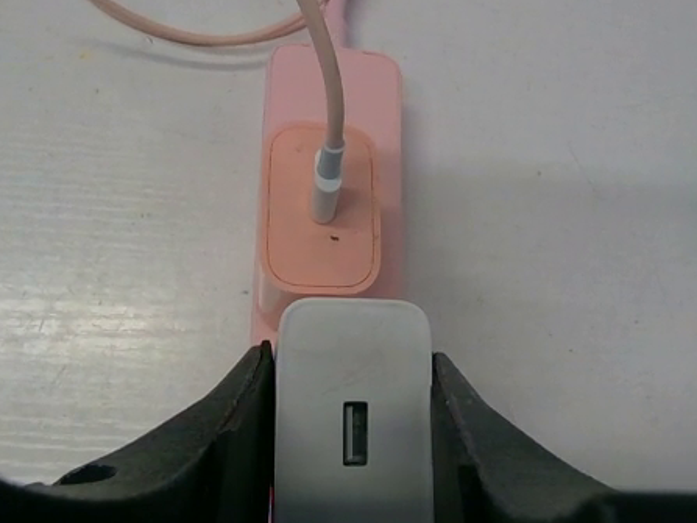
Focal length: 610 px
<question>So which is further, the spot at pixel column 619, row 300 or the spot at pixel column 254, row 478?</question>
<answer>The spot at pixel column 619, row 300</answer>
<question>Checking: how far is the spot at pixel column 240, row 189 from my camera right now? No need to be exact.</question>
<answer>About 20 cm</answer>
<question>Length of the straight line joining the spot at pixel column 619, row 300 and the spot at pixel column 192, row 116? No need to be exact.</question>
<answer>About 16 cm</answer>
<question>Can you estimate how far the spot at pixel column 254, row 478 is from the spot at pixel column 417, row 253? No need to be exact.</question>
<answer>About 12 cm</answer>
<question>How much distance lies between the spot at pixel column 619, row 231 and the spot at pixel column 577, row 359, point to point? No need to be exact.</question>
<answer>About 5 cm</answer>
<question>What is the distance between the camera and the spot at pixel column 577, row 359? No need to be exact.</question>
<answer>About 20 cm</answer>
